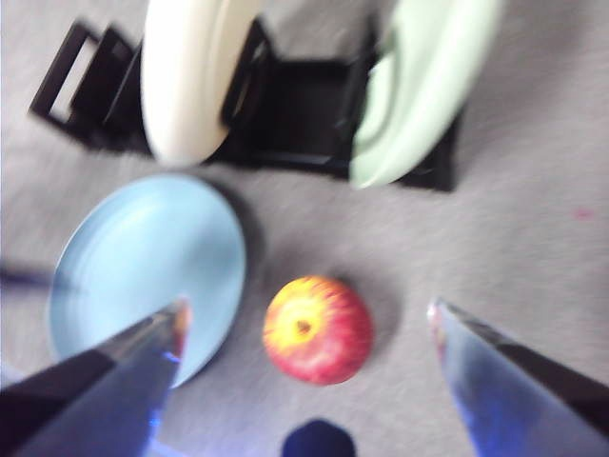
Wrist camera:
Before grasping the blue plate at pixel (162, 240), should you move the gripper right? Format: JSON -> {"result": false}
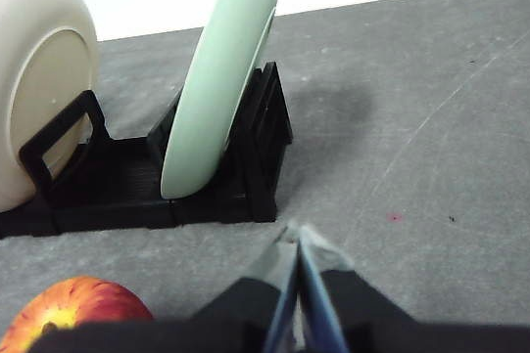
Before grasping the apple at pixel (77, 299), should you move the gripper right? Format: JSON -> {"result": false}
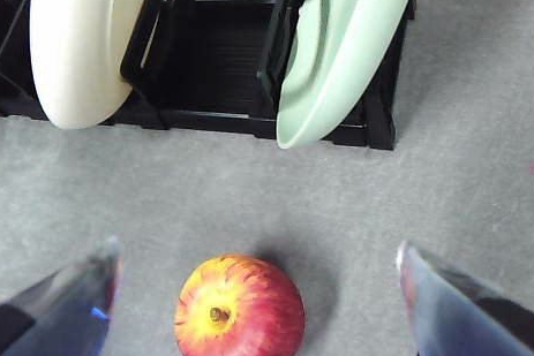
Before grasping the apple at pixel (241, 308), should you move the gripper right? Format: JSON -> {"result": false}
